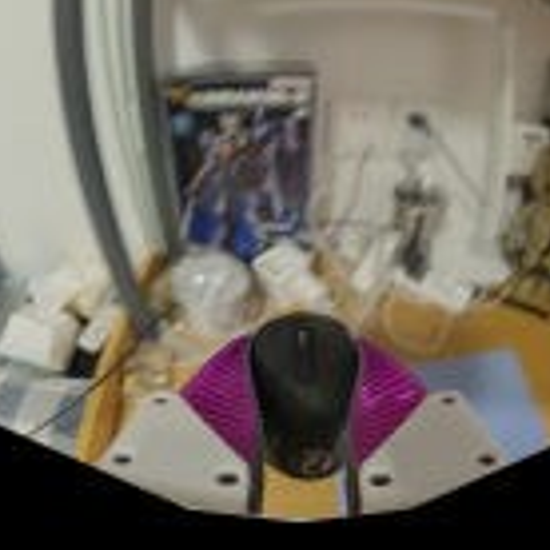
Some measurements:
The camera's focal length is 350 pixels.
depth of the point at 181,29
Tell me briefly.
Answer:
382 mm.
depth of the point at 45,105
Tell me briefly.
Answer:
451 mm.
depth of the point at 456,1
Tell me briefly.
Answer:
324 mm.
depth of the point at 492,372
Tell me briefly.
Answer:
392 mm.
